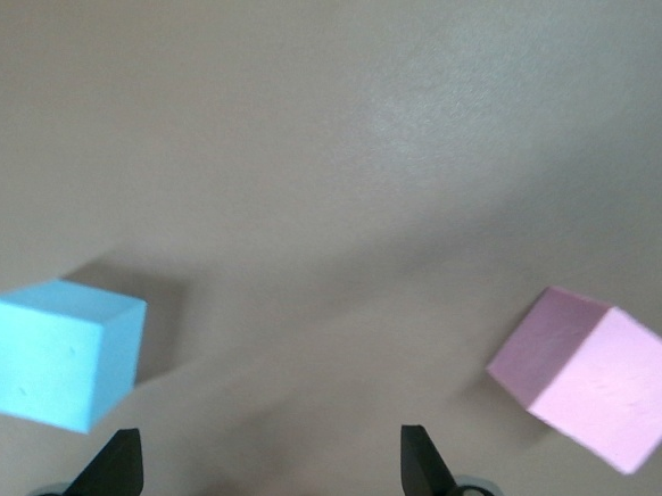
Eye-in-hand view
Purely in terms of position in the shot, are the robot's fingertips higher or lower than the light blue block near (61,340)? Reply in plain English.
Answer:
In the shot, the robot's fingertips appear lower than the light blue block near (61,340).
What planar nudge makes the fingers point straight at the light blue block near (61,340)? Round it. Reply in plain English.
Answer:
Adjust 11 centimeters left and 2 centimeters up.
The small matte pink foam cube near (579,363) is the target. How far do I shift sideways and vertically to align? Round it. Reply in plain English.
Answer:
Move the gripper 15 centimeters right and 1 centimeter up.
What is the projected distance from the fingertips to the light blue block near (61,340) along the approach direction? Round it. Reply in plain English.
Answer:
The light blue block near (61,340) is 6 centimeters ahead.
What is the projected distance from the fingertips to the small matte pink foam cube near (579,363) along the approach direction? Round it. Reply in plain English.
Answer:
Approximately 5 centimeters.
